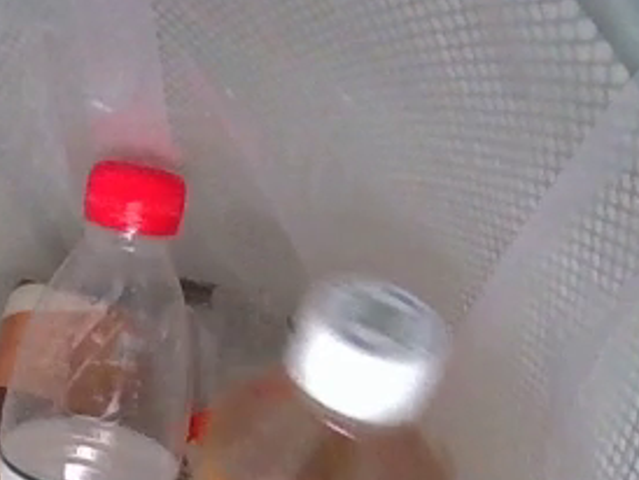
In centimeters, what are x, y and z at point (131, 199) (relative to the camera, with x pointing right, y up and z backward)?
(-5.5, 1.2, -27.0)

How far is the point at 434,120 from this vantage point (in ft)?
0.65

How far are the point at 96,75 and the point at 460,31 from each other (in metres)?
0.12

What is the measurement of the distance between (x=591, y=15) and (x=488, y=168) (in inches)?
1.65

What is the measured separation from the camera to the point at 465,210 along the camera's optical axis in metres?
0.20

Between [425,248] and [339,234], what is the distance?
0.127ft

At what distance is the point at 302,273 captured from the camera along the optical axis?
0.29m

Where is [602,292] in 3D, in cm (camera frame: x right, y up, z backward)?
(4.7, -0.9, -16.5)

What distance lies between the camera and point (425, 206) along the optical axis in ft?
0.72

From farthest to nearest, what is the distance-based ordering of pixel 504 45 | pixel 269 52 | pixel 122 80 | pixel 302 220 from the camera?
1. pixel 302 220
2. pixel 122 80
3. pixel 269 52
4. pixel 504 45

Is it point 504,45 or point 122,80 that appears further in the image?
point 122,80

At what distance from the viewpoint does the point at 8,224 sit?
32.0 cm

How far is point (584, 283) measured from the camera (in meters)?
0.17

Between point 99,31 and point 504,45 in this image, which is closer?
point 504,45

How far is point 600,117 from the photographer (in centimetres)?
15.6

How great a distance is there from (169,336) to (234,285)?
1.21 inches

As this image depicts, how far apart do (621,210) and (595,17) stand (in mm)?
30

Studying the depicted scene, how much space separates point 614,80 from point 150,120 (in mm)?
149

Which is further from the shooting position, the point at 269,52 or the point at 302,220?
the point at 302,220

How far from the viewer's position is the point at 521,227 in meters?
0.19

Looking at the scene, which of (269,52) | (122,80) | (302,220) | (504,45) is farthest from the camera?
(302,220)

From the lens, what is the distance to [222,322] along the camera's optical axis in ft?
1.01

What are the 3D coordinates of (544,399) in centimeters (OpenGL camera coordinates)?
(4.4, -3.2, -18.7)
